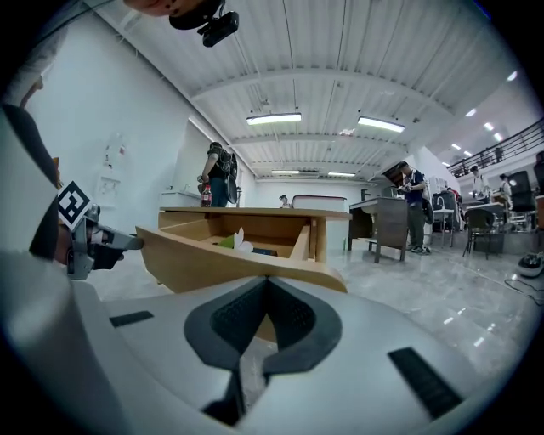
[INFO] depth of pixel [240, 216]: 0.45m
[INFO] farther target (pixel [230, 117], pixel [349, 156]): pixel [349, 156]
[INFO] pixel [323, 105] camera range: 2.17m
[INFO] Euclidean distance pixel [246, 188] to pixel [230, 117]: 3.00m
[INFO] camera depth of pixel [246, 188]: 5.43m
